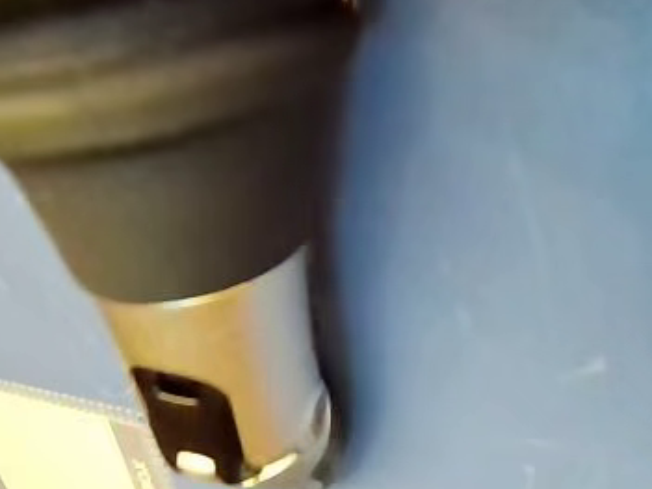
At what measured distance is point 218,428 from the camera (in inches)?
4.91

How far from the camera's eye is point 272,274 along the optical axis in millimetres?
102

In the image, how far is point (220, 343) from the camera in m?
0.107

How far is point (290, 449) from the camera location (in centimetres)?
13.4

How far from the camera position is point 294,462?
5.36 inches
